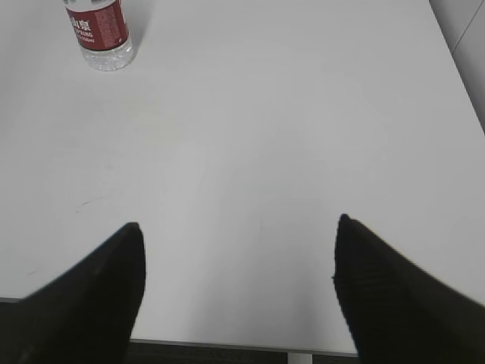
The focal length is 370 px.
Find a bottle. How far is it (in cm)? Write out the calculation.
Position in the image: (98, 22)
Opposite edges: (77, 38), (125, 25)
Apparent size = √((125 − 77)² + (38 − 25)²) = 50 px
True size ≈ 5.9 cm
Depth = focal length × true size / apparent size = 370 × 5.9 / 50 = 43.7 cm
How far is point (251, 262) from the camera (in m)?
0.345
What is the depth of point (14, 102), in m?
0.445
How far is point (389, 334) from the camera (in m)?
0.086
